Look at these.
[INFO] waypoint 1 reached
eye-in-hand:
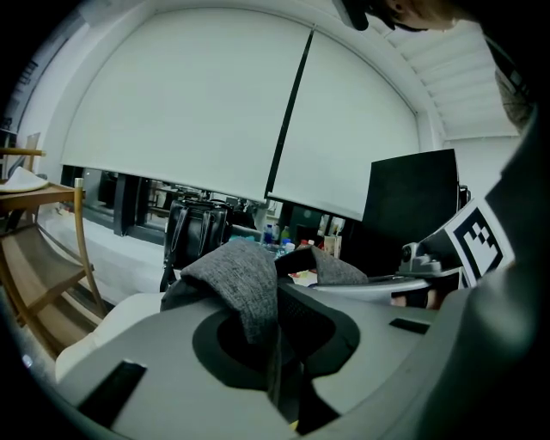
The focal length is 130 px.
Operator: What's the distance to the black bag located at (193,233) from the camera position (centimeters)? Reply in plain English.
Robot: The camera is 46.2 cm from the black bag located at (193,233).
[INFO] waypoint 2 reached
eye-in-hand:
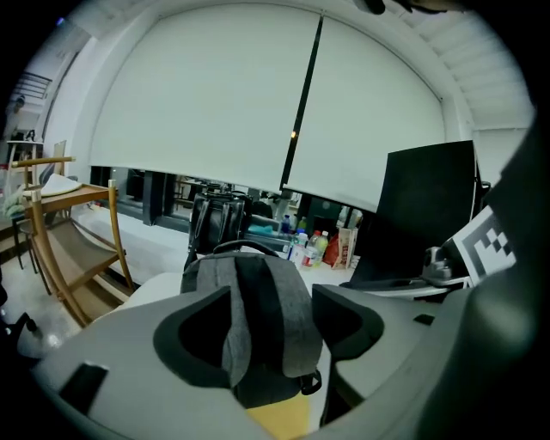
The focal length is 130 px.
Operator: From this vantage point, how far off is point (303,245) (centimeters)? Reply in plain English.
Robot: 60.5 cm.
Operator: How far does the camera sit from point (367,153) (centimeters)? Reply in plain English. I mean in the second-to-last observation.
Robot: About 74.0 cm from the camera.
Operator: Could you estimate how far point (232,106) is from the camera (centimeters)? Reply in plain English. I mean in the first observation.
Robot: It's about 49.6 cm away.
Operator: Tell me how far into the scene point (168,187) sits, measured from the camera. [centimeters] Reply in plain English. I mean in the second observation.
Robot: About 75.7 cm.
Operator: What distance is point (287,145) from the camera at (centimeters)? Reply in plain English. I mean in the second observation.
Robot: Estimated at 58.8 cm.
